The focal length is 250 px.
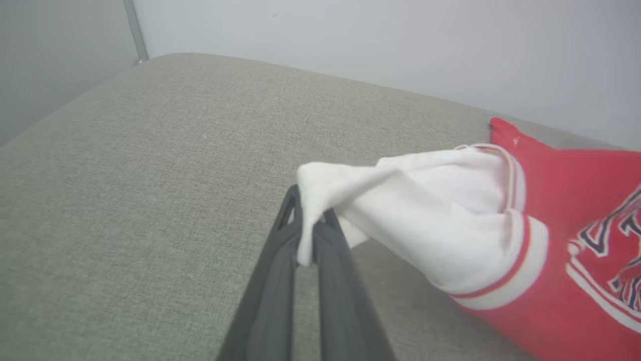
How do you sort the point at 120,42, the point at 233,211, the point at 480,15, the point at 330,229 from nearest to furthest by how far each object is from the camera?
the point at 330,229
the point at 233,211
the point at 480,15
the point at 120,42

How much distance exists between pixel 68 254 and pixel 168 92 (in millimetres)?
220

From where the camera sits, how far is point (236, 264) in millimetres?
168

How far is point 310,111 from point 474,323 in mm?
263

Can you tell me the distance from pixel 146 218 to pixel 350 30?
1.735ft

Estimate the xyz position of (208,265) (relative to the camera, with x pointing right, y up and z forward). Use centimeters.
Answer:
(-7.4, -6.3, 16.5)

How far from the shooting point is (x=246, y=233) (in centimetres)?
18.3

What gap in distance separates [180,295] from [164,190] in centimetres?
8.8

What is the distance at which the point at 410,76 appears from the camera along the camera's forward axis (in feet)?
1.887

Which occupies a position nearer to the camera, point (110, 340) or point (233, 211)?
point (110, 340)

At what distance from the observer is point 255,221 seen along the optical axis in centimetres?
19.1

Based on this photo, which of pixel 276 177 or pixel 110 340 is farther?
pixel 276 177

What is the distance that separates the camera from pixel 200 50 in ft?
1.989

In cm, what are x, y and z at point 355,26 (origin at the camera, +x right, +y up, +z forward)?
(8.0, 31.5, 52.5)

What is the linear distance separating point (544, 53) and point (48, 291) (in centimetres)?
81.8

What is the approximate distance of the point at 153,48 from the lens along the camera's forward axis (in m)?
0.620

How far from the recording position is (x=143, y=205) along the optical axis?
7.42 inches

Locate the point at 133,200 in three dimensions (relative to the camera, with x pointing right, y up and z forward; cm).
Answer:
(-14.4, -2.2, 19.0)

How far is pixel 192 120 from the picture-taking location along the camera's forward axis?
0.883 ft

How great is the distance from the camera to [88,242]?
16.4 cm

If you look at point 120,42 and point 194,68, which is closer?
point 194,68

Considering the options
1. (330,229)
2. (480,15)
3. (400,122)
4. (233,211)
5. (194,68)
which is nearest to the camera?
(330,229)

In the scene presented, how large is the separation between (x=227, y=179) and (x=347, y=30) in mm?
470
